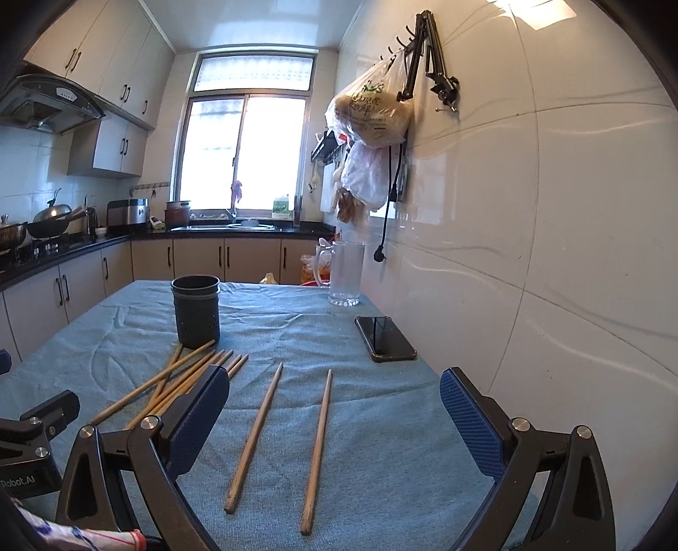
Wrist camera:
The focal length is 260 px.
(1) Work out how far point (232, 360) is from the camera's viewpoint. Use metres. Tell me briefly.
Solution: 0.357 m from the camera.
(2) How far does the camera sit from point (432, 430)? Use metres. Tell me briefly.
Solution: About 0.254 m.
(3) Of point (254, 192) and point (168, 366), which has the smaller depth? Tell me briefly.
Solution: Pretty sure it's point (168, 366).
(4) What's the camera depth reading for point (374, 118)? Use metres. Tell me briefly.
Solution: Close to 0.616 m.
